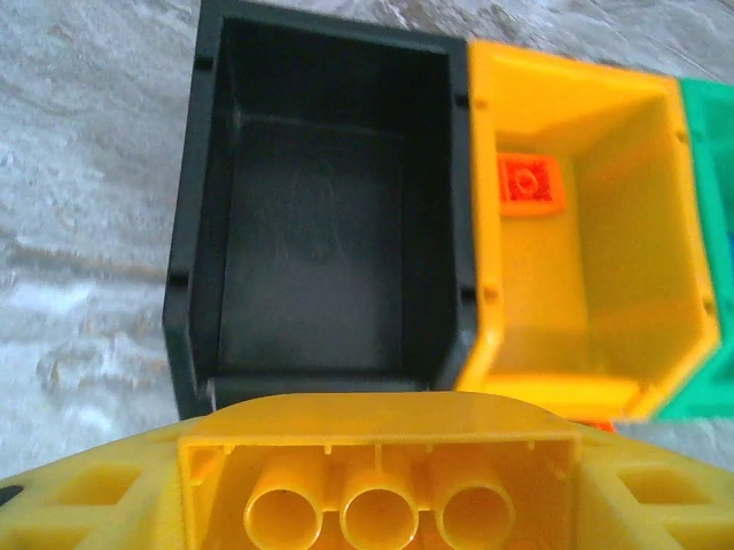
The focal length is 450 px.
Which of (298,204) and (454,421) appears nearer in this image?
(454,421)

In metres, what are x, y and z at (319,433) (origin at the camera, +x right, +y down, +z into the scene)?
(-0.008, 0.023, 0.064)

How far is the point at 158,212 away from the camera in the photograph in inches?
9.53

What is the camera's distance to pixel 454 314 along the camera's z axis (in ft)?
0.603

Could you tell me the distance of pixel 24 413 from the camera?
210mm

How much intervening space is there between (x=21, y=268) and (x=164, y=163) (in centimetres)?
8.8

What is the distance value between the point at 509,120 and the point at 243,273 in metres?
0.175

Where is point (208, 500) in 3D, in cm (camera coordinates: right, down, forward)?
(-2.6, 3.6, 7.1)

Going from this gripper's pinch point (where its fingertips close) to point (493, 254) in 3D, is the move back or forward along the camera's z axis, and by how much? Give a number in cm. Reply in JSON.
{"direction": "forward", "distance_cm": 9.7}

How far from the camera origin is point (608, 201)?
26.9cm

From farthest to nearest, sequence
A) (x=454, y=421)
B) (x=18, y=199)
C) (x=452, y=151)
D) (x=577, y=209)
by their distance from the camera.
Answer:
(x=577, y=209) → (x=18, y=199) → (x=452, y=151) → (x=454, y=421)

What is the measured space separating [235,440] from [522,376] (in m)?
0.185

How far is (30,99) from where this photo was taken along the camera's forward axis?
23.9 cm

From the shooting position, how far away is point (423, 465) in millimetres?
73

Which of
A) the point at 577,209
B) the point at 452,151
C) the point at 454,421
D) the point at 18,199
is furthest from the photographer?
the point at 577,209

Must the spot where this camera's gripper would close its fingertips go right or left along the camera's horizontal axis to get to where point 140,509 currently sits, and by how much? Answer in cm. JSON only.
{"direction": "left", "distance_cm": 3.3}

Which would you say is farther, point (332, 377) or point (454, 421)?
point (332, 377)

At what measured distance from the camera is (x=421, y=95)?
0.236m

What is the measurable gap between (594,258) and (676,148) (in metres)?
0.076

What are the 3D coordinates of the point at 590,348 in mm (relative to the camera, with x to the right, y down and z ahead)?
(134, 45, 276)

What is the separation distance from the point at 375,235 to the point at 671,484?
0.206m

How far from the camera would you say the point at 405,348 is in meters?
0.246

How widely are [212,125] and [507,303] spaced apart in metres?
0.188

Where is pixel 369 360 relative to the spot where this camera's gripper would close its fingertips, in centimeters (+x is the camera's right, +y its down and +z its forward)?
(-0.3, 1.1, 15.4)

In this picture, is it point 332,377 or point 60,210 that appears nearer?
point 332,377

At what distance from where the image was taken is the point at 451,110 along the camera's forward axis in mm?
203

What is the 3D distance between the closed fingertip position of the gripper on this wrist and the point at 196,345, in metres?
0.110
